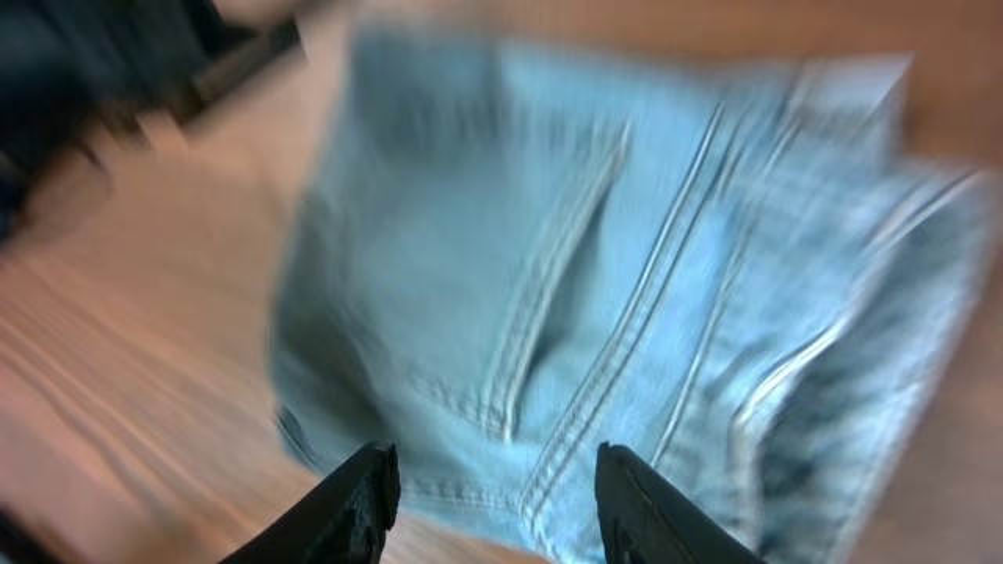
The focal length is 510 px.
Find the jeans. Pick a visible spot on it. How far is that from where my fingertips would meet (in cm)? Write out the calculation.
Where the fingertips would meet: pixel (495, 466), depth ≈ 9.5 cm
Jeans: pixel (632, 253), depth ≈ 24.7 cm
Forward = object depth - fingertip depth = 24.7 - 9.5 = 15.2 cm
Right of the fingertips ≈ 6.6 cm
Down from the fingertips ≈ -4.8 cm
Total distance = √(forward² + right² + down²) = √(15.2² + 6.6² + (-4.8)²) = 17.3 cm
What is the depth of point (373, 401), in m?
0.300
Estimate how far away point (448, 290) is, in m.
0.285
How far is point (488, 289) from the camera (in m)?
0.275
